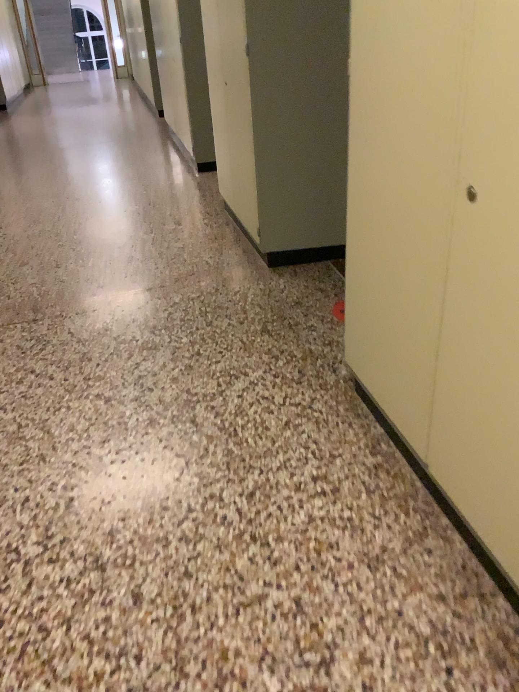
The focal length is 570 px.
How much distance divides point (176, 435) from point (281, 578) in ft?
2.43

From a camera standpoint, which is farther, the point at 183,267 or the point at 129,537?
the point at 183,267

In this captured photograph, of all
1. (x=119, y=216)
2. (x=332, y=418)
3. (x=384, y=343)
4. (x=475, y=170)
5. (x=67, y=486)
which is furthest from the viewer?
(x=119, y=216)

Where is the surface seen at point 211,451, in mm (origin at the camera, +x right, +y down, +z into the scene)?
(-168, 399, 2020)

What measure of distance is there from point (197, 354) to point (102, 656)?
140 centimetres

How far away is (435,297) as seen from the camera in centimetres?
141

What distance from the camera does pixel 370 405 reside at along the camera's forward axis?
2.07 meters

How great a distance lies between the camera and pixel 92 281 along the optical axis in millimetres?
3408

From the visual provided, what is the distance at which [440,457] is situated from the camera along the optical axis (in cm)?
155

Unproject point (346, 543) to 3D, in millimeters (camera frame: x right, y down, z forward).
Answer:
(249, 581, 1622)

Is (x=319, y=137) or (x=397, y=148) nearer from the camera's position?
(x=397, y=148)

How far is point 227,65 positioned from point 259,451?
2.37 meters

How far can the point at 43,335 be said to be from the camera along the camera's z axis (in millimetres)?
2869

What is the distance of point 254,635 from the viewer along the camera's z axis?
4.60ft

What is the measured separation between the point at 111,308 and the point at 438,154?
2.16 metres

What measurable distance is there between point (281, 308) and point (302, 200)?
693 millimetres

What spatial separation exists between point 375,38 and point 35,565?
1725 mm

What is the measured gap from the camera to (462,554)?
1.55m

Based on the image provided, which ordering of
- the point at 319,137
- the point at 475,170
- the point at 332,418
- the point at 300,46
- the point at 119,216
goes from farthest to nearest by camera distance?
the point at 119,216, the point at 319,137, the point at 300,46, the point at 332,418, the point at 475,170

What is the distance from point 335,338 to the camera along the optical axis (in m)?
2.62

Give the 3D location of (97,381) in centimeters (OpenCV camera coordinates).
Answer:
(-69, 18, 246)

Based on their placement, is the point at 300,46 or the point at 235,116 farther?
the point at 235,116

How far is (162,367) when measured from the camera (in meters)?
2.52
